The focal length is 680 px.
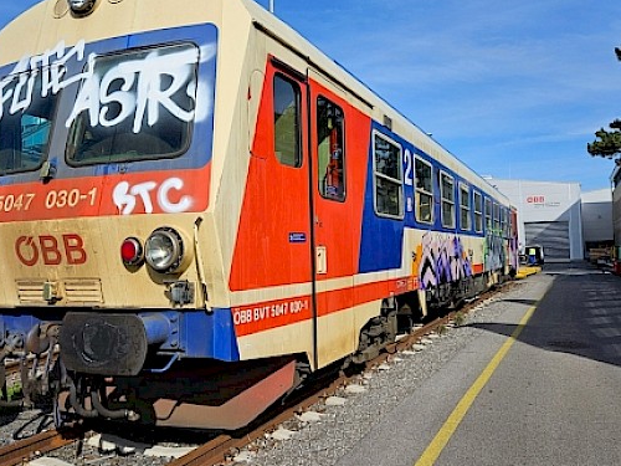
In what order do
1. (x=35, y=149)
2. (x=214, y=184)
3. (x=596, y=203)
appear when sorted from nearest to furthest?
1. (x=214, y=184)
2. (x=35, y=149)
3. (x=596, y=203)

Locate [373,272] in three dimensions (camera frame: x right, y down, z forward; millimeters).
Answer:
(679, 430, 7434)

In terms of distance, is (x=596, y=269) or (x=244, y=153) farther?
(x=596, y=269)

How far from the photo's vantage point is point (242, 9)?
480 centimetres

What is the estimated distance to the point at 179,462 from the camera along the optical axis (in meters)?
4.74

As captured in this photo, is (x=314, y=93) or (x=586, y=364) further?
(x=586, y=364)

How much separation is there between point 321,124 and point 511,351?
589cm

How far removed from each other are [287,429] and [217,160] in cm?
274

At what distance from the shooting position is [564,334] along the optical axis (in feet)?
40.4

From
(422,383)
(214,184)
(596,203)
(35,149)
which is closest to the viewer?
(214,184)

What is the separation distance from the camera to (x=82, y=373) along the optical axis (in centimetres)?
458

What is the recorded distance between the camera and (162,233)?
14.2ft

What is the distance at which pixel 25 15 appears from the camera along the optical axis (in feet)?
18.5

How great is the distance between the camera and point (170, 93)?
4726mm

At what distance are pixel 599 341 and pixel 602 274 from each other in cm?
2892

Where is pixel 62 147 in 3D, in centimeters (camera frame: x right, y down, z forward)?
(-180, -62, 493)

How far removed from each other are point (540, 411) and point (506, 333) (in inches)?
223

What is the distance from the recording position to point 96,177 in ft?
15.5

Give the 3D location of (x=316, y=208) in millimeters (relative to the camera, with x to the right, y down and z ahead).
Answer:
(47, -212, 5824)

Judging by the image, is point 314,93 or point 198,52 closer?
point 198,52

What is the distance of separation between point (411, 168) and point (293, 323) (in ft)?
15.2

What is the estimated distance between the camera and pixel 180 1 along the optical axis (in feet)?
16.2

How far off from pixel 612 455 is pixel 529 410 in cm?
141
